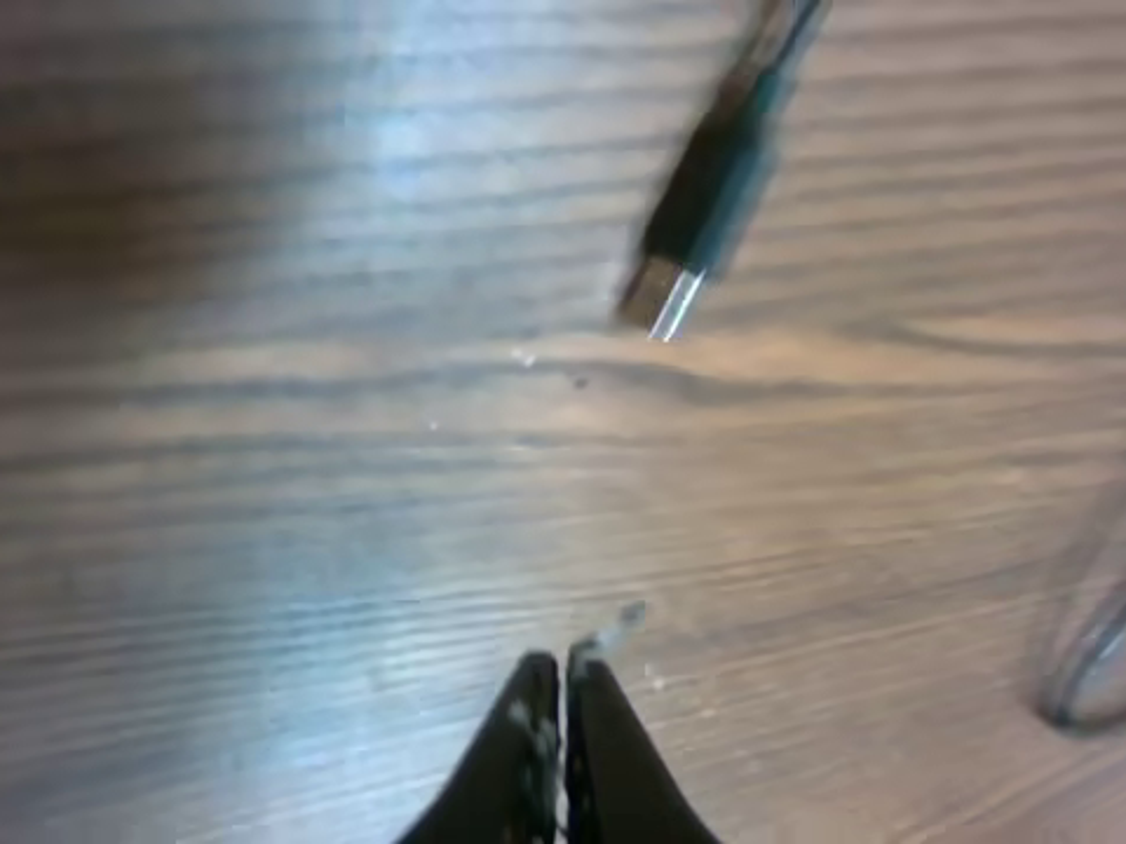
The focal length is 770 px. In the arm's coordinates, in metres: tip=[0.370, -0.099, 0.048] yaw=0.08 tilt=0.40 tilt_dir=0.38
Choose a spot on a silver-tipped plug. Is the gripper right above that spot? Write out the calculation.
Silver-tipped plug: pixel (700, 216)
Where the gripper would land: (455, 509)
Offset right in the image: about 0.048 m
Offset up in the image: about 0.053 m
Image right, in the arm's axes = (cos(yaw), sin(yaw)) = (cos(0.08), sin(0.08)) = (0.997, 0.080)
Image up, in the arm's axes = (-sin(yaw), cos(yaw)) = (-0.080, 0.997)
Move = offset right * image right + offset up * image up = 0.048 * (0.997, 0.080) + 0.053 * (-0.080, 0.997) = (0.044, 0.057) m
Target = tip + move = (0.370, -0.099) + (0.044, 0.057) = (0.414, -0.042) m
Length of the move = sqrt(0.044^2 + 0.057^2) = 0.072 m
Lined up (within 0.02 m)? 0.072 >= 0.02, so no
